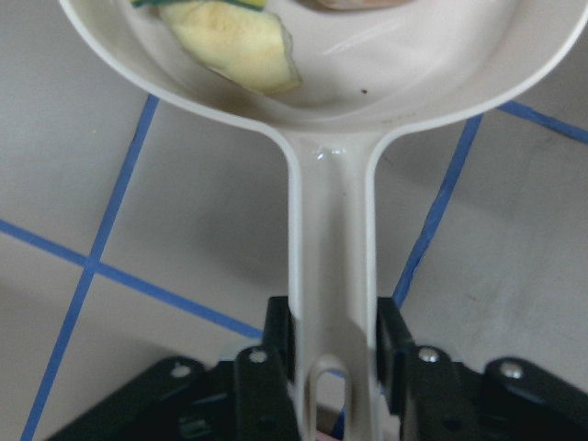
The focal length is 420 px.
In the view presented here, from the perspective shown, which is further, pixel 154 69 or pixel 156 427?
pixel 154 69

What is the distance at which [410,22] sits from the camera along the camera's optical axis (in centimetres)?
19.5

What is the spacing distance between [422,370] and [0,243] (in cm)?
36.8

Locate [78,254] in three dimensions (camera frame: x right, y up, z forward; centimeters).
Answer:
(-17.8, -2.9, 34.4)

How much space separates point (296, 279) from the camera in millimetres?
142

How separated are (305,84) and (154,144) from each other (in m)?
0.19

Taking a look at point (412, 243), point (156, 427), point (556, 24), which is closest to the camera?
point (156, 427)

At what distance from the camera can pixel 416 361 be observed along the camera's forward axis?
0.10 metres

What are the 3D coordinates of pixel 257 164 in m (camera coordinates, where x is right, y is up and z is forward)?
(-0.032, 0.044, 0.340)

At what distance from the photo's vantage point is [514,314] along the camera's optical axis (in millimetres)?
328

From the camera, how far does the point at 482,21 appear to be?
0.607ft

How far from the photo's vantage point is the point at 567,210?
0.33 meters

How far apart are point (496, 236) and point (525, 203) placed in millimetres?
34

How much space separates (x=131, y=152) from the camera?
34.4cm

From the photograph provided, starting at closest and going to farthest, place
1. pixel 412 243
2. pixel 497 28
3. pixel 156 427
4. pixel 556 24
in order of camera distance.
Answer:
pixel 156 427 < pixel 556 24 < pixel 497 28 < pixel 412 243

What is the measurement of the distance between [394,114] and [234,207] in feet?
0.60

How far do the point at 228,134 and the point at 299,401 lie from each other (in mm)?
247

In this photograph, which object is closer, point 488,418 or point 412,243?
point 488,418

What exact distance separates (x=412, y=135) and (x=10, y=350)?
1.207 feet

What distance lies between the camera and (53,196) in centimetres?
34.7

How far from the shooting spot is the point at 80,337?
34.1 cm

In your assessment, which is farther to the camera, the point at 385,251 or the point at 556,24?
the point at 385,251

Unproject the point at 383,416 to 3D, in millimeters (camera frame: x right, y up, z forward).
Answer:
(38, -88, 189)
